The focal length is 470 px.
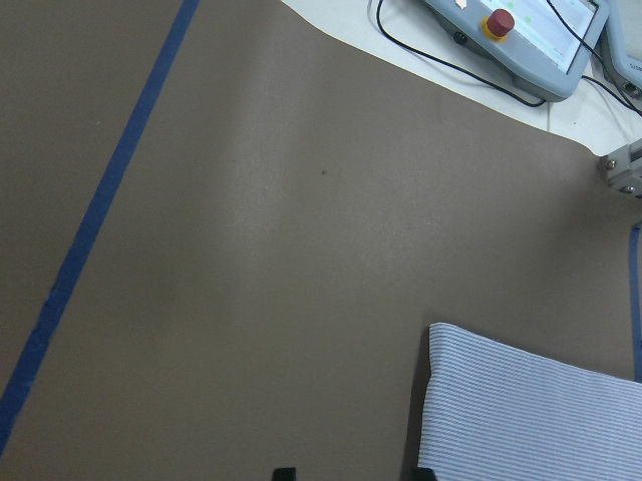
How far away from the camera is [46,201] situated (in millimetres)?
250

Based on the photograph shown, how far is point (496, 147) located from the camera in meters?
0.378

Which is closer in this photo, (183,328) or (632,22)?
(183,328)

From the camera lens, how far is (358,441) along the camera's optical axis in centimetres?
26.6

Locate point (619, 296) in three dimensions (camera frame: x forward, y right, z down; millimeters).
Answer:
(372, 238, 42)

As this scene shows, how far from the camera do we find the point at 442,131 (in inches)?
14.30

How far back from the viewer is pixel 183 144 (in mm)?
286

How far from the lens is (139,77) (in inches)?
11.46

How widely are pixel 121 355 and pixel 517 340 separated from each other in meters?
0.255

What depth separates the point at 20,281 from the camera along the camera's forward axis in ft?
0.767

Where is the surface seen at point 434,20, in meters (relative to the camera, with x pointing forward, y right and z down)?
(0.557, 0.136, -0.267)

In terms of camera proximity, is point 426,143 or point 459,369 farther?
point 426,143

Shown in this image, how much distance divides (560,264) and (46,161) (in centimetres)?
35.8

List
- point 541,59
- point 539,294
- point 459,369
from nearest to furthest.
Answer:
point 459,369, point 539,294, point 541,59

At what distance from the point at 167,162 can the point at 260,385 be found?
141mm

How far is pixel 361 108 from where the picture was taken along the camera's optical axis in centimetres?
34.3

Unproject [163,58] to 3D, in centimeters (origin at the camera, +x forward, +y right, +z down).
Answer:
(30.0, -10.2, -11.9)

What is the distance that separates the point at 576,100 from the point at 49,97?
60.0 cm

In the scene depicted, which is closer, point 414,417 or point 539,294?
point 414,417

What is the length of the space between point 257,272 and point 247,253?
13 mm

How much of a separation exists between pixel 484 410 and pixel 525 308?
3.27 inches

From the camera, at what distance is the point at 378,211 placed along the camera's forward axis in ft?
1.050

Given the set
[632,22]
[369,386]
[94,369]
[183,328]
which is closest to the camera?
[94,369]
